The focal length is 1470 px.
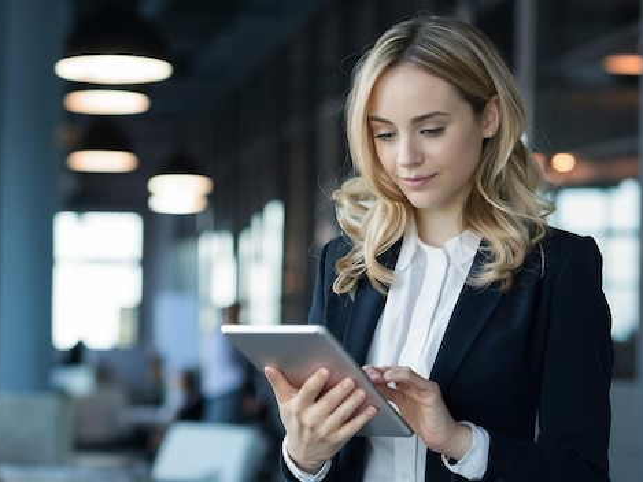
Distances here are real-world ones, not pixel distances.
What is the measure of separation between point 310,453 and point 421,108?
412mm

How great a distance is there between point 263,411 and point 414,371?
992cm

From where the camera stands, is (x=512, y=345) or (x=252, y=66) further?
(x=252, y=66)

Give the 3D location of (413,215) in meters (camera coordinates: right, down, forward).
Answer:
(0.11, -0.03, 1.84)

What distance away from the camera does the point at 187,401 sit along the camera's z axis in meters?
13.3

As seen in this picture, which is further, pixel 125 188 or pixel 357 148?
pixel 125 188

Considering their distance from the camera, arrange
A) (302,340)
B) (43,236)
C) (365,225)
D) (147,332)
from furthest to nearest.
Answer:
(147,332) > (43,236) > (365,225) > (302,340)

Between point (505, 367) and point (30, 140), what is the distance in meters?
8.32

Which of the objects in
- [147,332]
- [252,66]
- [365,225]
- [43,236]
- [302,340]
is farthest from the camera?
[147,332]

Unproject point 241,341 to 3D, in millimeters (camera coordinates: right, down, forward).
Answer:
(-86, 109, 1589)

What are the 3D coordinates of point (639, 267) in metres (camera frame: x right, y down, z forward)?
(1.41, 0.12, 6.50)

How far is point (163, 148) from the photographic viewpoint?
2712 cm

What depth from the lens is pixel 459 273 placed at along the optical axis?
5.78 ft

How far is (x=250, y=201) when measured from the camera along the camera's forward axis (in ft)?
55.4

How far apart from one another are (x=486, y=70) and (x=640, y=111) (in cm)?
489

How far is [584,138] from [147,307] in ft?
81.8

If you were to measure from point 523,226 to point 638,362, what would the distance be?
495 centimetres

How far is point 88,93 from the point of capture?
7.51 metres

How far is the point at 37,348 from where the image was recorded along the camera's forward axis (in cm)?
941

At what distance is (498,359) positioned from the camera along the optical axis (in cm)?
166

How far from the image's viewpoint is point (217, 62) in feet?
57.5

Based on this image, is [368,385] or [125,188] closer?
[368,385]

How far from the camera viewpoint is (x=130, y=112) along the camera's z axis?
773 centimetres
